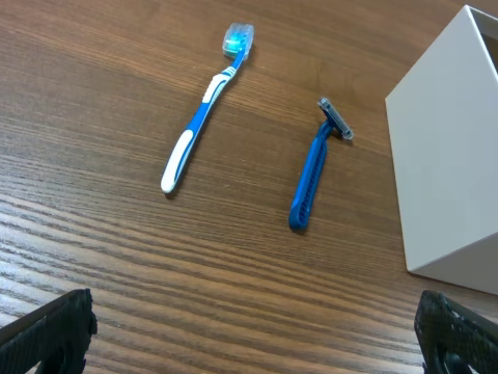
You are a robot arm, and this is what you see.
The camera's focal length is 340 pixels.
Compared with the fingertips, the blue-and-white toothbrush at pixel (239, 36) sits off to the side by 16 millimetres left.
For alignment with the blue razor at pixel (303, 201), the direction of travel is right.
Along the tool axis, the blue razor at pixel (303, 201) sits beyond the tool tip by 133 millimetres.
